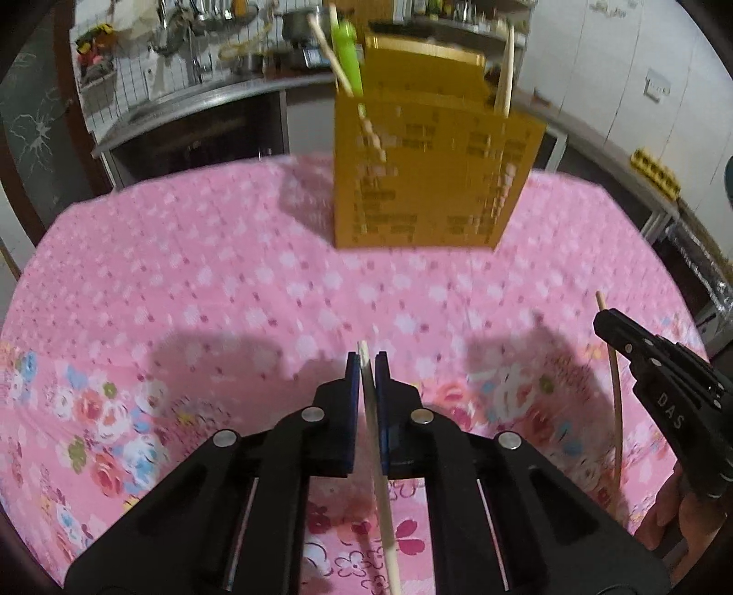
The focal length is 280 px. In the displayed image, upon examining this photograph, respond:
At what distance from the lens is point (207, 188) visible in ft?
0.92

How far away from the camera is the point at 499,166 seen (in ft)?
0.59

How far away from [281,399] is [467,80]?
0.936 ft

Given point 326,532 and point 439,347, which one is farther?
point 439,347

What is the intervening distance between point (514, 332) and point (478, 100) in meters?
0.20

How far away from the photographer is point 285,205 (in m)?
0.26

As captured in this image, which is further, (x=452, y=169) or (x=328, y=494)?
(x=452, y=169)

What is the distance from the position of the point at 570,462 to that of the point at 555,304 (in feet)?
0.45

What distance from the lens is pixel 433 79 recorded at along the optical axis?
18.4 cm

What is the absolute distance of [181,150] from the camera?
2.275ft

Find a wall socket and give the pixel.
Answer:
[656, 84]

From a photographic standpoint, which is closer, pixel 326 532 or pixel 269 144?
pixel 326 532

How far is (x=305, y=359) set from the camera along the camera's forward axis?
0.17 m

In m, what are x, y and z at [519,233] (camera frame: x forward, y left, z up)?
(0.266, -0.163, 0.062)

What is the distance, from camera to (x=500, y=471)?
52mm

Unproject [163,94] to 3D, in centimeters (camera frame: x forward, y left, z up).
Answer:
(74.3, 86.4, 84.0)

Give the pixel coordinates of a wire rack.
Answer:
[151, 60]

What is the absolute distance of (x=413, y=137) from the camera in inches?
6.27

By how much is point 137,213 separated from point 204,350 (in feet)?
0.77
